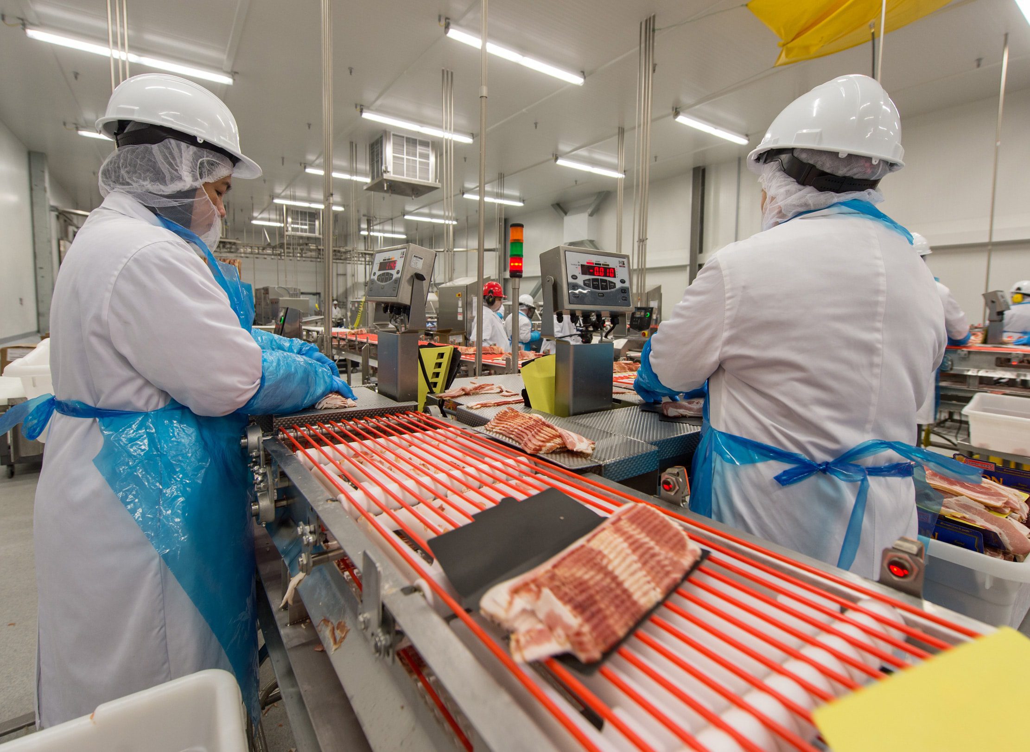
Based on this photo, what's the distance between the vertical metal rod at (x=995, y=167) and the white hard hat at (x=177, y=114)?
Approx. 4.230 m
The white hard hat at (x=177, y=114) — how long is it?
Approx. 0.304 m
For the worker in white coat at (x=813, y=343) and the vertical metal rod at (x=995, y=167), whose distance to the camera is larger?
The vertical metal rod
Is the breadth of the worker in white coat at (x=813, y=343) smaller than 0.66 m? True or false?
True
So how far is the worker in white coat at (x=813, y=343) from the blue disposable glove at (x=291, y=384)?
Approx. 0.967 m
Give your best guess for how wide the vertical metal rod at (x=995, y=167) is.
Approx. 0.027 m
